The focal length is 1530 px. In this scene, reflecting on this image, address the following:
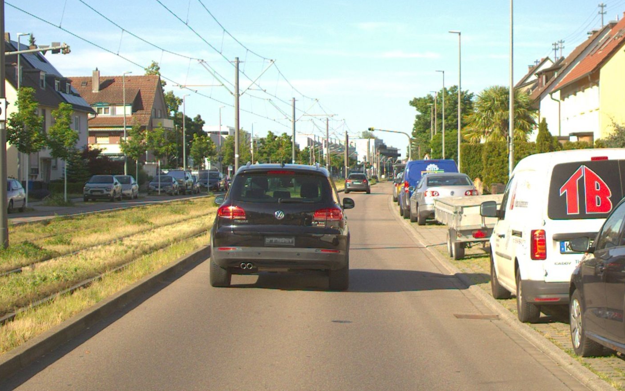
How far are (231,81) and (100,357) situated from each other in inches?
2515

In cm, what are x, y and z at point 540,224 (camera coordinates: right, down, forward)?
(233, 29, 1560)

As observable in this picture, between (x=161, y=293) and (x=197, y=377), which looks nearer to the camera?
(x=197, y=377)

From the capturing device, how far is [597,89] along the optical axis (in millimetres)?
78235

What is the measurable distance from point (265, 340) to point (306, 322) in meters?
1.91

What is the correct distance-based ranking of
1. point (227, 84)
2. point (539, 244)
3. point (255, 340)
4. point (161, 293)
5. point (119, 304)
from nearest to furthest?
point (255, 340) → point (539, 244) → point (119, 304) → point (161, 293) → point (227, 84)

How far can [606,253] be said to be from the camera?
12.4 metres

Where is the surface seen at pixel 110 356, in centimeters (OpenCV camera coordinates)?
(-170, 135, 1293)

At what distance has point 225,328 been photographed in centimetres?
1544

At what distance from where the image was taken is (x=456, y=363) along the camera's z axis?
1297 centimetres

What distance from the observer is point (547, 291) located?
15244 millimetres

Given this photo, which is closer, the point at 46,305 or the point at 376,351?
the point at 376,351

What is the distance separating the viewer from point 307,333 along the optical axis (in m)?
15.2

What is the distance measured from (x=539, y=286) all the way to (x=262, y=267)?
4892 millimetres

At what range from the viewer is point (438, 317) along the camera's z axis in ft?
56.6

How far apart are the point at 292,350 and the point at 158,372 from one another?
74.0 inches

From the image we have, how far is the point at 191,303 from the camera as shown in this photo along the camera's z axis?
1812 centimetres

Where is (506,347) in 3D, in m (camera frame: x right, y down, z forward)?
(1.80, 1.41, 14.23)

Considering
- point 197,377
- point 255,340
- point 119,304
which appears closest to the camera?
point 197,377

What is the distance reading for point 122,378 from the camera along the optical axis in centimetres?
1158

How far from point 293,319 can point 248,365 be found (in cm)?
393

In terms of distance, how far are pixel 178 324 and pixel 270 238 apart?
141 inches

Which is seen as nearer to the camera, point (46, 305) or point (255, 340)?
point (255, 340)
